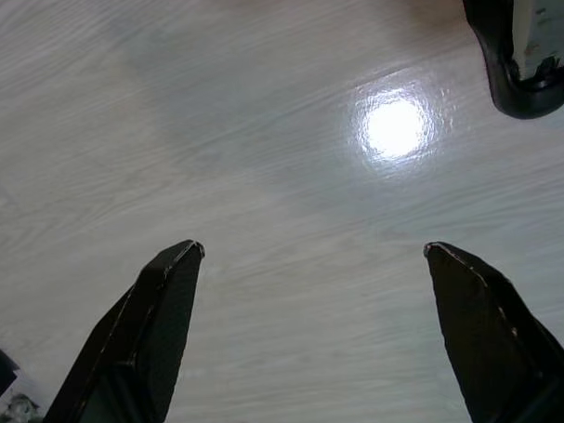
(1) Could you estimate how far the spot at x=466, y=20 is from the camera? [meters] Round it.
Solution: 0.34
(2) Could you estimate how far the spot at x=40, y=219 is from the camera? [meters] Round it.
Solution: 0.52
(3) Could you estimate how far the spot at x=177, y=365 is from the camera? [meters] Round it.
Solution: 0.09
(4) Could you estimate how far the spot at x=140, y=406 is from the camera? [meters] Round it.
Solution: 0.07
